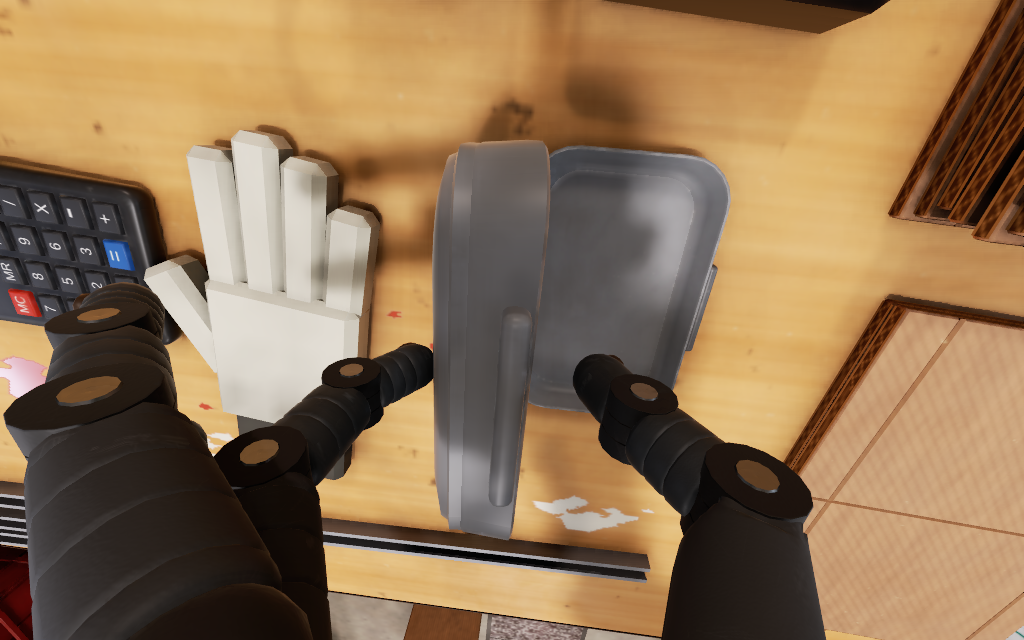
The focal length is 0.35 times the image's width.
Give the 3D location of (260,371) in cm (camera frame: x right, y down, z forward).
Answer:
(-15.4, 3.2, 23.4)

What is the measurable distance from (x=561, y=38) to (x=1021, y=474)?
1.202 feet

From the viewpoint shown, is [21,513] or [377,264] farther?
[21,513]

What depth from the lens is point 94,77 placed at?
0.196 metres

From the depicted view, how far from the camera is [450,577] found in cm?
34.8

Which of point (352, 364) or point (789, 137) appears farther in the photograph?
point (789, 137)

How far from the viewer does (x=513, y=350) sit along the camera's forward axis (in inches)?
3.90

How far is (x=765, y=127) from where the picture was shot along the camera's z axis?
0.594 ft

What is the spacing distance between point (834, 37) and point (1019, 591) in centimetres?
40.2

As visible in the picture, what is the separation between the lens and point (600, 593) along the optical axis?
1.116ft

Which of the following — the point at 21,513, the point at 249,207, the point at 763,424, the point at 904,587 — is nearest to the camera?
the point at 249,207

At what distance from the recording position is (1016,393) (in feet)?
0.689

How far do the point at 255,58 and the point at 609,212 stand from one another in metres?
0.190

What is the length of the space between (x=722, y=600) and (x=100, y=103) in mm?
327

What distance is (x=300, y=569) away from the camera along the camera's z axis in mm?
62

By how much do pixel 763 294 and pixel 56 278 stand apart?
0.417 metres

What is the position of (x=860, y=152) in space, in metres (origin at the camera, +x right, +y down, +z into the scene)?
(0.166, -0.080, 0.182)

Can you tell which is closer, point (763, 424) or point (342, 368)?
point (342, 368)

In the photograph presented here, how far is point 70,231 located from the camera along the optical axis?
21.8 centimetres

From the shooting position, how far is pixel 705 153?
188 mm

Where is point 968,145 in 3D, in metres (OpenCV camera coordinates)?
(0.196, -0.075, 0.164)

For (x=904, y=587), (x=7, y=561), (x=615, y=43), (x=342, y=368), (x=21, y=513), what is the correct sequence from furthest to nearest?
(x=7, y=561), (x=21, y=513), (x=904, y=587), (x=615, y=43), (x=342, y=368)

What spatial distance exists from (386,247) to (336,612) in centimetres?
227.9
